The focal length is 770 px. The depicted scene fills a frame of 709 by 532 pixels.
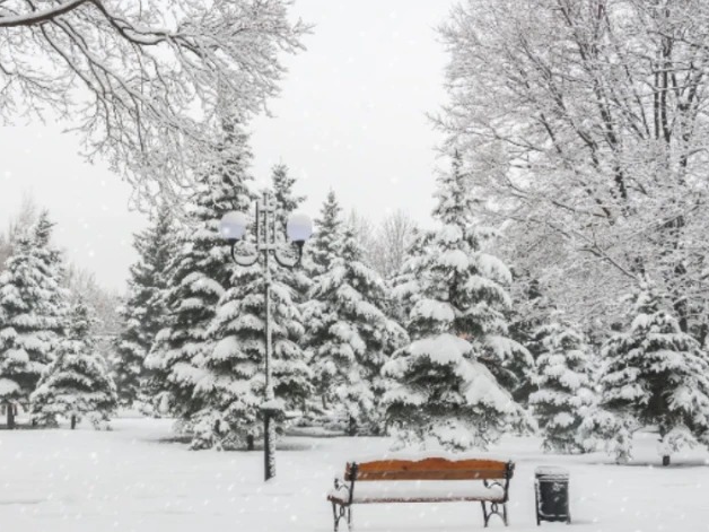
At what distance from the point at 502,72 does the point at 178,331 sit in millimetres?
14639

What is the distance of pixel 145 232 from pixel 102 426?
705 inches

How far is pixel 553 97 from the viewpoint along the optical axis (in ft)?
66.6

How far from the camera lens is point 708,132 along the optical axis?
1423cm

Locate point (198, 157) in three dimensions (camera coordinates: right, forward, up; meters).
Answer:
(-2.36, 11.47, 1.63)

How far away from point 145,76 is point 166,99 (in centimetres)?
62

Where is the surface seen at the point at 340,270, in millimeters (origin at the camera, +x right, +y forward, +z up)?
(-623, 33347, -198)

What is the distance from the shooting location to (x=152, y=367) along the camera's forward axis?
30.7 m

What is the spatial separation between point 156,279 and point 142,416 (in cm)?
1354

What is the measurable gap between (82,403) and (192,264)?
1190 centimetres

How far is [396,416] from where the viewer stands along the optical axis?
22.2 m

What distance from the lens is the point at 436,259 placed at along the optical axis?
2283 cm

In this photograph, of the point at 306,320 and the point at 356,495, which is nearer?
the point at 356,495

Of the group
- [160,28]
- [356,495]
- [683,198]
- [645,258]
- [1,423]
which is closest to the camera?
[356,495]

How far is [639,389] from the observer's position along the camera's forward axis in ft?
65.6

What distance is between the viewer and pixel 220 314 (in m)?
24.4

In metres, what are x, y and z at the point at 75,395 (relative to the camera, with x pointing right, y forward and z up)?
(-13.00, 35.11, -6.04)

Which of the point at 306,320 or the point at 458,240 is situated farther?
the point at 306,320

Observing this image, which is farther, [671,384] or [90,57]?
[671,384]

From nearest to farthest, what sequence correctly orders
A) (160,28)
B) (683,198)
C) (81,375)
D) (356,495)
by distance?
(356,495)
(160,28)
(683,198)
(81,375)

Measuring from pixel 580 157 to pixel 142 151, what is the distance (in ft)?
41.2

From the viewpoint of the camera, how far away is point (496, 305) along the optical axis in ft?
78.4

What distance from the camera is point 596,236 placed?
61.9ft
